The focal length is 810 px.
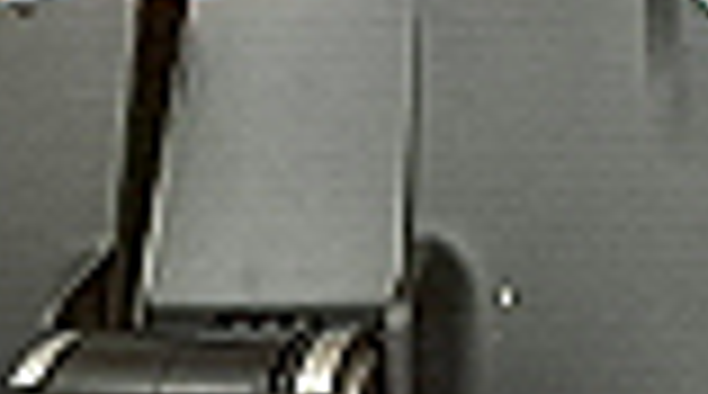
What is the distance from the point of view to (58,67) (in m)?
0.555

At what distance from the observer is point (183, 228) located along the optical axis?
0.521 meters

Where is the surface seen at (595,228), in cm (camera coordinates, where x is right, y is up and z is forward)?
(12.2, -1.6, 40.1)

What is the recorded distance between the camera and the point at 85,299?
1.663 ft

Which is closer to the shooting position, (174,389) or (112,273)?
(174,389)

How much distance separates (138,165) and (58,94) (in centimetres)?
7.7

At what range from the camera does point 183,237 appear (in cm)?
51.8

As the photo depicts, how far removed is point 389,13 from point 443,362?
22.2 cm

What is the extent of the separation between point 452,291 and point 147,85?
10.04 inches

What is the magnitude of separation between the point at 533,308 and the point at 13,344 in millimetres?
329

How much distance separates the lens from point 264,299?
0.483 meters

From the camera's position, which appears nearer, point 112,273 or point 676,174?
point 676,174

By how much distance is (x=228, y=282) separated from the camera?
0.497 meters

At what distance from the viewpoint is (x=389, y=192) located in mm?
472

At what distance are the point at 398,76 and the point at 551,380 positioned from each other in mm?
204

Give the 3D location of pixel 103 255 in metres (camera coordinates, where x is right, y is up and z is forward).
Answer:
(-0.155, -0.037, 0.511)

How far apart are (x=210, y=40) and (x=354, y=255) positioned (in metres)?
0.187

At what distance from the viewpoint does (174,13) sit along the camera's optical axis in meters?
0.562

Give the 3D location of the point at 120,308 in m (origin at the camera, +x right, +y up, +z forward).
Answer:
(-0.142, -0.070, 0.503)

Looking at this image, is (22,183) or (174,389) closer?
(174,389)

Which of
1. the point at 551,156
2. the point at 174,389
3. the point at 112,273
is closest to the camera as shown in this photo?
the point at 174,389

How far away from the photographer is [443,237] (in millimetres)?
424

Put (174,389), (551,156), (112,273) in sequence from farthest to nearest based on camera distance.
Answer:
(112,273) → (551,156) → (174,389)
